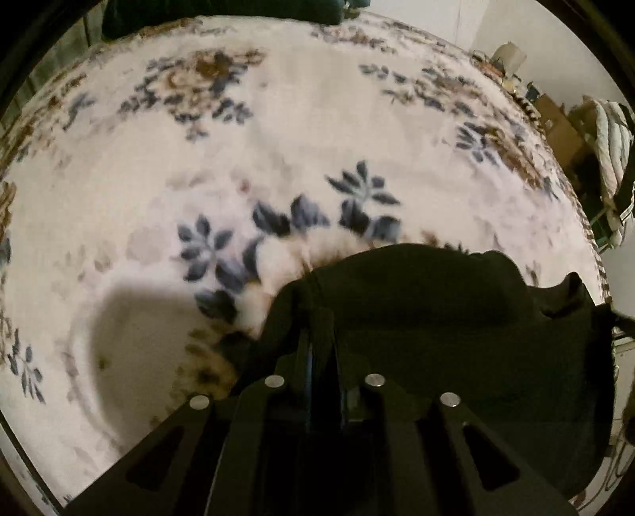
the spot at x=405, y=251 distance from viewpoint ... 13.6 cm.
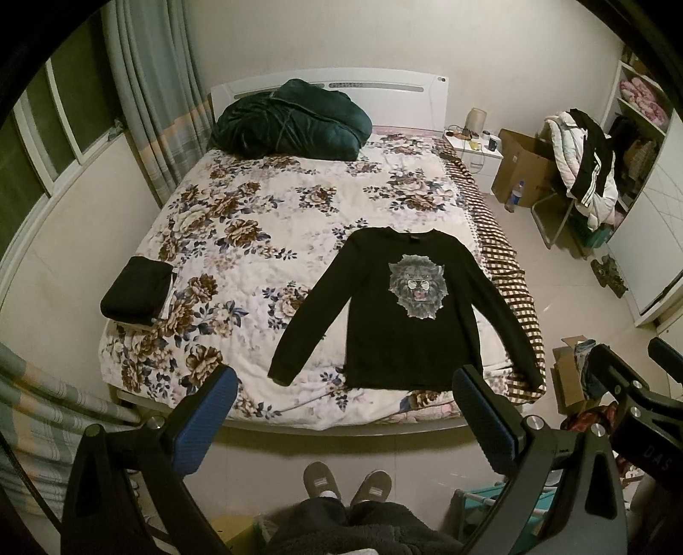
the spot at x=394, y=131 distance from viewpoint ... 163.6 cm.
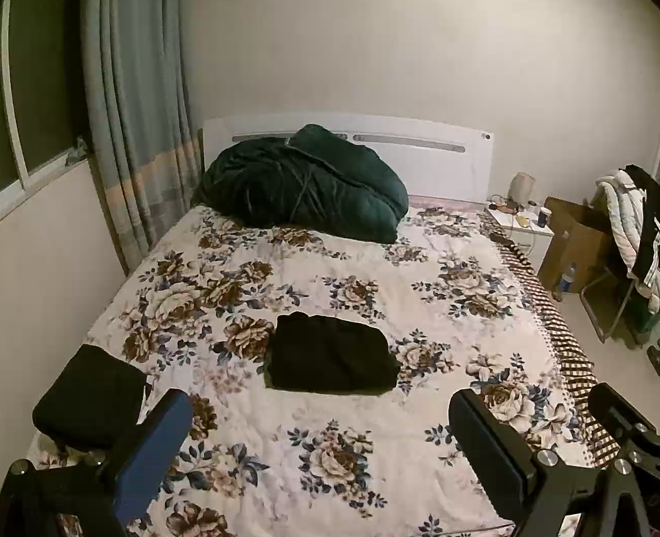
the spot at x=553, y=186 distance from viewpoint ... 184.0 cm.
